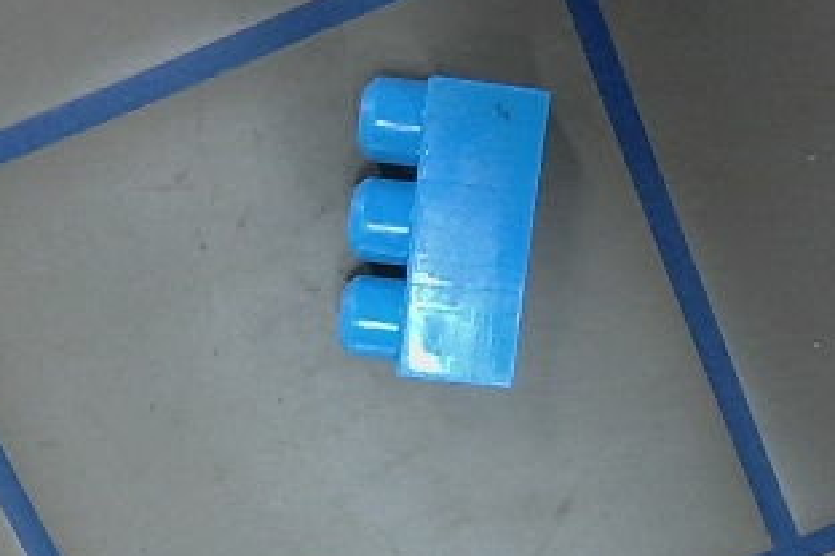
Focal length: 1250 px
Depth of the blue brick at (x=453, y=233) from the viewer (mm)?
398
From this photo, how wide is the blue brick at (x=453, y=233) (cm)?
5.9
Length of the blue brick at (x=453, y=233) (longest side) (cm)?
9.7
